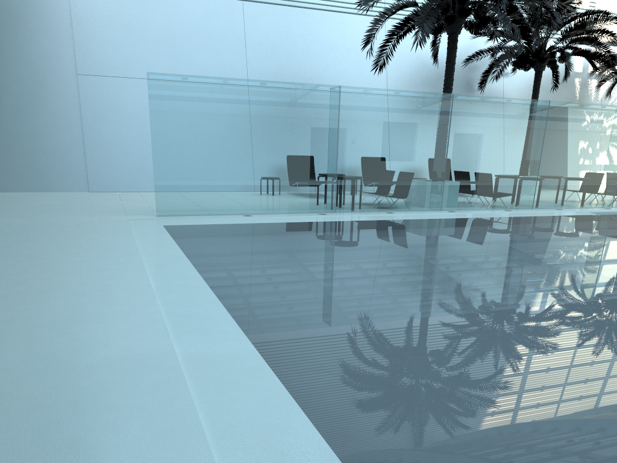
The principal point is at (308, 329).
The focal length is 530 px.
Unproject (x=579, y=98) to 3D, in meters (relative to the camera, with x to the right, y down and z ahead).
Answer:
(11.04, -9.38, 21.36)

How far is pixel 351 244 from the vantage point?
27.4ft

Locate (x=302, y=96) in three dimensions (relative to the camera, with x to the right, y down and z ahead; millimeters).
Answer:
(-131, -4834, 10897)

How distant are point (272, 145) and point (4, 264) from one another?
20.9ft

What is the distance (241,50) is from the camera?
16.5 m

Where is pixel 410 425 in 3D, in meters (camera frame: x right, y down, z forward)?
(0.56, 0.53, 2.90)

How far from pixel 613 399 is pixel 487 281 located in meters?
3.09

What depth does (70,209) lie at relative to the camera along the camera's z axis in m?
11.4

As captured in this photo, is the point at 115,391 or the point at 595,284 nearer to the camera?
the point at 115,391

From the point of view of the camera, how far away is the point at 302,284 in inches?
229

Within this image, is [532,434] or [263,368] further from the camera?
[263,368]

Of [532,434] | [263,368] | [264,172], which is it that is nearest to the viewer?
[532,434]

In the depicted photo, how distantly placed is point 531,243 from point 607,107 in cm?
770

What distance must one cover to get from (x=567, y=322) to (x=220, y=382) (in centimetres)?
324

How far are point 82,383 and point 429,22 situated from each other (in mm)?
11574

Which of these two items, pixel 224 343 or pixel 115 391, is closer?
pixel 115 391

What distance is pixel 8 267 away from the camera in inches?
237

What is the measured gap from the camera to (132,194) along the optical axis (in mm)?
15089

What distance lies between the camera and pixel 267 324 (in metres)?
4.49

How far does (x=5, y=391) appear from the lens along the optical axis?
121 inches

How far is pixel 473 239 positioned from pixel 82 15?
13.2 meters

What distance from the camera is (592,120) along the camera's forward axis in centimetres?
1368

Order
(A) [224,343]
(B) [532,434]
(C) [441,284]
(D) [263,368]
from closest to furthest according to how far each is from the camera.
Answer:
(B) [532,434]
(D) [263,368]
(A) [224,343]
(C) [441,284]
